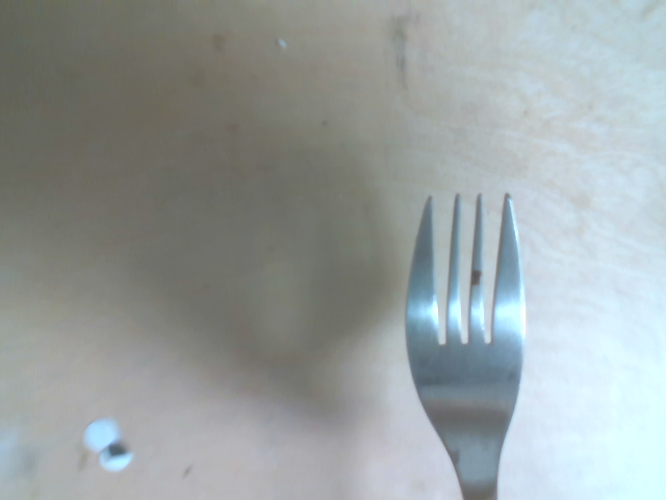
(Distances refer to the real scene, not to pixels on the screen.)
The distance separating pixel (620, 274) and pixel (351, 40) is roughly 104 millimetres.
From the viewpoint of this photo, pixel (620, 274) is 187 millimetres away.
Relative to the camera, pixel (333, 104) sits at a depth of 178 millimetres.
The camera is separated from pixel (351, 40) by 176 millimetres.
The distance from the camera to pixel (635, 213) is 185 millimetres.
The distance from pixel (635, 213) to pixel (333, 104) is 93 millimetres.
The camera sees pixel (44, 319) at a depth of 184 millimetres.
